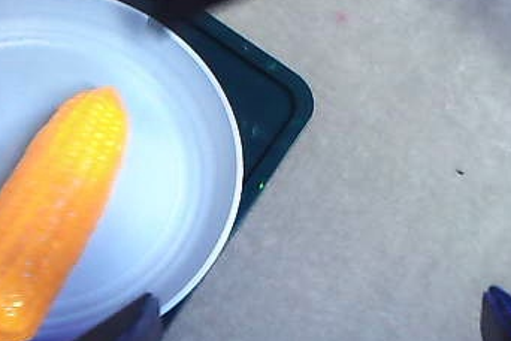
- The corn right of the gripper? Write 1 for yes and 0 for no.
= 0
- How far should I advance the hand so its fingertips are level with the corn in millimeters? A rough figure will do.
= 163
